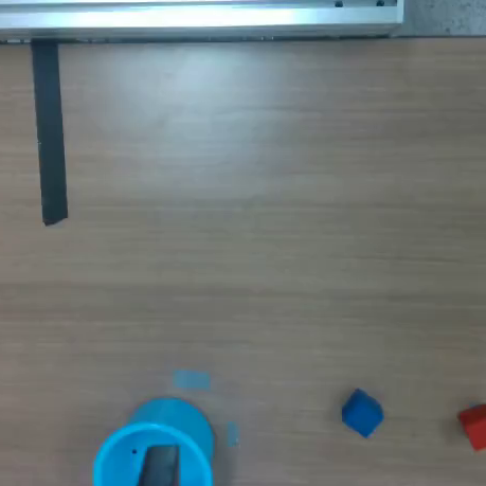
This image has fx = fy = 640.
Prompt: Tell me how wide the small solid dark-blue cube at (362, 412) is. Use centimeters. Number only.
Response: 3.2

Prompt: How far away from the viewer does the red cube at (480, 425) sit in centimeters? Number only.
Response: 54.9

Prompt: Distance of the small solid dark-blue cube at (362, 412) relative to the blue bin at (169, 420) in centimeters? Number only.
Response: 16.4

